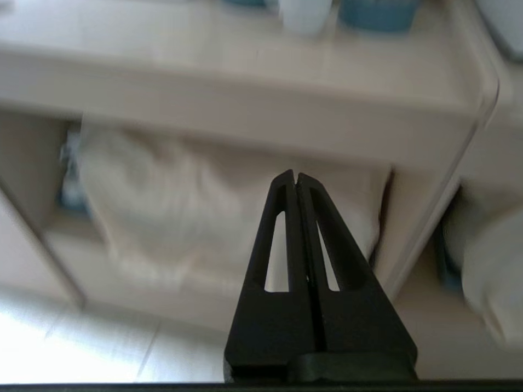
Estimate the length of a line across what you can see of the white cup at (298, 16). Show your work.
True size ≈ 6.5 cm
Opposite edges: (282, 16), (327, 16)
Apparent size = 327 - 282 = 45 px
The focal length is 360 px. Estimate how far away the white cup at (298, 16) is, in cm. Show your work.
Distance from the camera = focal length · true size / apparent size = 360 · 6.5 / 45 = 52.0 cm
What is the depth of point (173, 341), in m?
1.10
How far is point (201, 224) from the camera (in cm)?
81.3
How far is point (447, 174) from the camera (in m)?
0.48
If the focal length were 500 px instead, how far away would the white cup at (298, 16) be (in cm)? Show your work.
Distance from the camera = focal length · true size / apparent size = 500 · 6.5 / 45 = 72.2 cm
